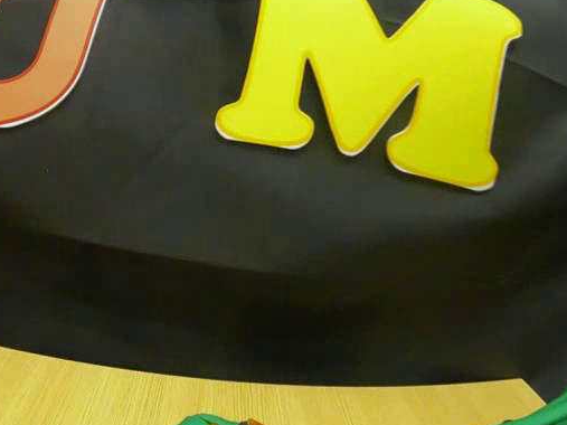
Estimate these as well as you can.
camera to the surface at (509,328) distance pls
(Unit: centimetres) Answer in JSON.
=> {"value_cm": 49.9}
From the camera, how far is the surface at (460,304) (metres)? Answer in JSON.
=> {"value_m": 0.461}
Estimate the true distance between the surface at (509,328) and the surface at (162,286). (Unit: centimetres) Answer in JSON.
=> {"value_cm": 56.0}
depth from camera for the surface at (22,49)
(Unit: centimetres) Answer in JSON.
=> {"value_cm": 31.0}
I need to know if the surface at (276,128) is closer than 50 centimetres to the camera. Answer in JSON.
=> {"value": true}
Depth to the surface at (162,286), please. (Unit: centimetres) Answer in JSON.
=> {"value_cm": 40.0}
